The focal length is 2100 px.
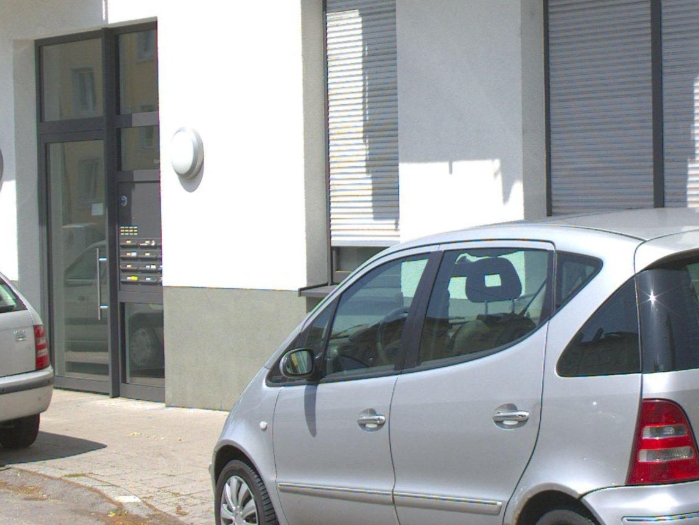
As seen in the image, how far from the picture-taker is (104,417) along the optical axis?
53.8ft

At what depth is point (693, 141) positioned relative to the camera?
40.8ft

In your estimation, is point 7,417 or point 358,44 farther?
point 358,44

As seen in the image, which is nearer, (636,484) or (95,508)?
(636,484)

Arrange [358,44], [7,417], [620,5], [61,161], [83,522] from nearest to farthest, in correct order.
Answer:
[83,522]
[620,5]
[7,417]
[358,44]
[61,161]

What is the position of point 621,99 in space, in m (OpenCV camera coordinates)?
(1.67, -0.99, 12.89)

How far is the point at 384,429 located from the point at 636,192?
437 centimetres

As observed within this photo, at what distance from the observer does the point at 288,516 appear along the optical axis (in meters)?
9.52

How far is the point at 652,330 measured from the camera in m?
7.29

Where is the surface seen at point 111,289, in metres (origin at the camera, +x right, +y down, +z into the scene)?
(-2.19, 0.25, 19.35)

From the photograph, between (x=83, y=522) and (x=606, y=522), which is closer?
(x=606, y=522)

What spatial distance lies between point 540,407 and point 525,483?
29 centimetres

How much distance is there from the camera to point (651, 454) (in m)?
7.17

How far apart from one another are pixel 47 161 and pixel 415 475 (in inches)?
427

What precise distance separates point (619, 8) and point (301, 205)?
333 centimetres

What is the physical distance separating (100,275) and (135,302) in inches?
66.1

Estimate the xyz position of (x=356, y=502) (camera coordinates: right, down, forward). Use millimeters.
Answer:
(28, 999, 8798)

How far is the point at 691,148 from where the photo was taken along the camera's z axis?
1241 cm

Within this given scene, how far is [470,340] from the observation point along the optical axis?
8492mm

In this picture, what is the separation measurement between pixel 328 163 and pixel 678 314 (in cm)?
657

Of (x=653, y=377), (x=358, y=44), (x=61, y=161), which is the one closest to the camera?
(x=653, y=377)

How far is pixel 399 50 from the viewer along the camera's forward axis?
14.7m

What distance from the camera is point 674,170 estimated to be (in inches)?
489
